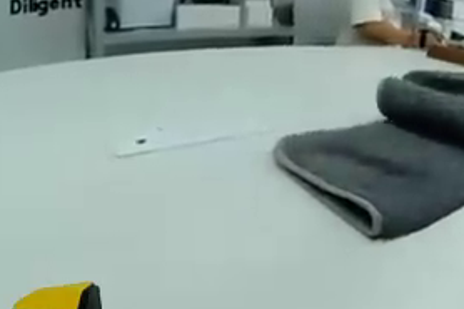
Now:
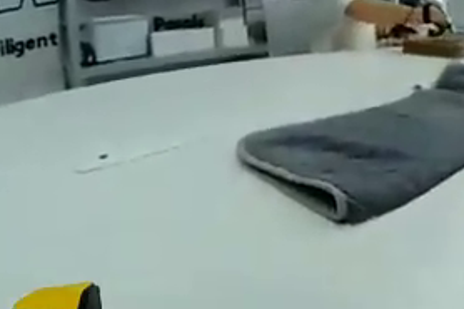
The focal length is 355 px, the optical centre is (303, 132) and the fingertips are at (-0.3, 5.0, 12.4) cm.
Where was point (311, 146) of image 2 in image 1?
[349, 157]
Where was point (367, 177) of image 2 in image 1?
[399, 196]
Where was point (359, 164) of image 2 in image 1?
[393, 182]
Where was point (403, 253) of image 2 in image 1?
[427, 273]
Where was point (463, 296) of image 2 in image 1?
out of view
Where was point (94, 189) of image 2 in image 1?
[122, 177]
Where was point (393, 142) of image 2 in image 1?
[424, 162]
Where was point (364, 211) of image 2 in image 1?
[395, 229]
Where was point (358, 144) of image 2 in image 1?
[392, 161]
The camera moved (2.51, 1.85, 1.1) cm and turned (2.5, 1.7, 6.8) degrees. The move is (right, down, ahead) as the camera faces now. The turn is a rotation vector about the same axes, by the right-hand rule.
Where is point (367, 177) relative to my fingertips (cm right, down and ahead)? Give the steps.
Match in image 1: (399, 196)
Lens distortion: too large to triangulate
Estimated depth: about 24.1 cm
Right of the camera = (x - centre x) * depth / focal length = (367 - 303) * 24.1 / 355 = 4.3 cm
Down from the camera = (y - centre y) * depth / focal length = (177 - 132) * 24.1 / 355 = 3.1 cm
From the fingertips = (right, down, depth) - fingertips = (4.3, 3.1, 24.1) - (-0.3, 5.0, 12.4) = (4.6, -1.9, 11.7) cm
Is that point where the fingertips would close? no
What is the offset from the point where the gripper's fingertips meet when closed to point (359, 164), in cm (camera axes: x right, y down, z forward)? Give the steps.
Match in image 1: (393, 182)
Lens distortion: small
With the camera's turn undone = (393, 182) rotated by (-2.5, -1.7, -6.8) degrees = (389, 187)
Parallax in x = 389 - 359 = 30 px
Pixels from centre = 389 - 303 = 86 px
Depth = (focal length * move right - pixels from centre * move ahead) / parallax = (355 * 2.51 - 86 * 1.1) / 30 = (891.05 - 94.6) / 30 = 796.45 / 30 = 26.5 cm
Right of the camera = (x - centre x) * depth / focal length = (359 - 303) * 26.5 / 355 = 4.2 cm
Down from the camera = (y - centre y) * depth / focal length = (164 - 132) * 26.5 / 355 = 2.4 cm
From the fingertips = (right, down, depth) - fingertips = (4.2, 2.4, 26.5) - (-0.3, 5.0, 12.4) = (4.5, -2.6, 14.1) cm
Is that point where the fingertips would close? no
